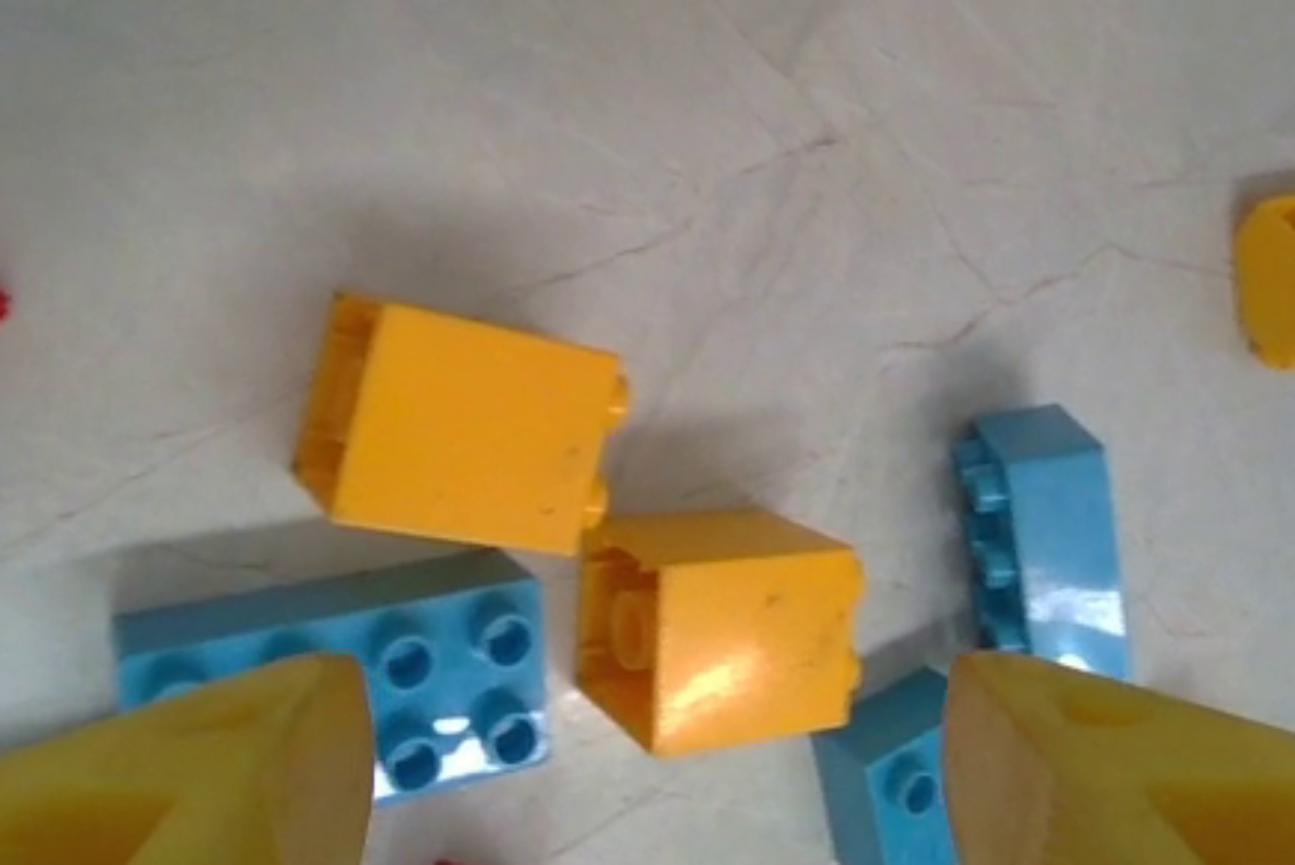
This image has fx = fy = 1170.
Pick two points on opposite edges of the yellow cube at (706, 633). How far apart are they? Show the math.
True size ≈ 4.9 cm
Endpoints: (580, 633), (853, 633)
Size in pixels = 853 - 580 = 273 px
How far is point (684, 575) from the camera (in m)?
0.187
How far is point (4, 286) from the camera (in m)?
0.168
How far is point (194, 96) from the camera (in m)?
0.179
